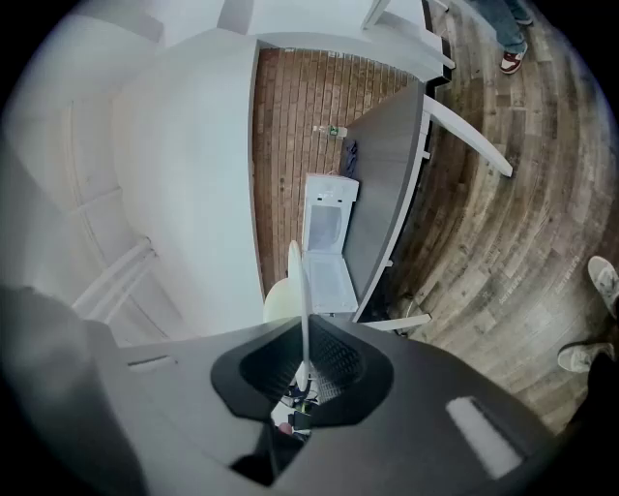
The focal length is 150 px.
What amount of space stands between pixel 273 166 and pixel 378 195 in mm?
887

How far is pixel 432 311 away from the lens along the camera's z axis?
915 mm

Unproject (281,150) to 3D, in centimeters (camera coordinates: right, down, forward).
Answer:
(-21.1, -73.0, 98.8)

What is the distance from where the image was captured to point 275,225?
1323 millimetres

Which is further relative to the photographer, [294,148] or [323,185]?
[294,148]

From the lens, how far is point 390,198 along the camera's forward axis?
17.17 inches

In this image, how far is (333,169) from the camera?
1.067m

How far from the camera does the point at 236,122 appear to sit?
0.747 meters

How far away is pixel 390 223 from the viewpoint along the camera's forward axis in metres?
0.439

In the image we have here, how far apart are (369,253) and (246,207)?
0.965 m

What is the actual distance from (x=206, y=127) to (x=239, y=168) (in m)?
0.406

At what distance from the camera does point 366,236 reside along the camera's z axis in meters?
0.607

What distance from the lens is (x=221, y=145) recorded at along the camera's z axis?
2.695 ft

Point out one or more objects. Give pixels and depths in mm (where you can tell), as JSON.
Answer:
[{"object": "microwave", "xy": [329, 229], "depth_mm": 882}, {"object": "dish", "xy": [302, 292]}]

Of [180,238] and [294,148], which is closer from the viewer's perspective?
[294,148]

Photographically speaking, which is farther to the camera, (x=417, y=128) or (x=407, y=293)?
(x=407, y=293)

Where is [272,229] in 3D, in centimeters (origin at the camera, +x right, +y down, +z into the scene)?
(-35.1, -16.3, 134.2)

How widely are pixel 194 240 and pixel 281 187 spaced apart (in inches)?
39.49
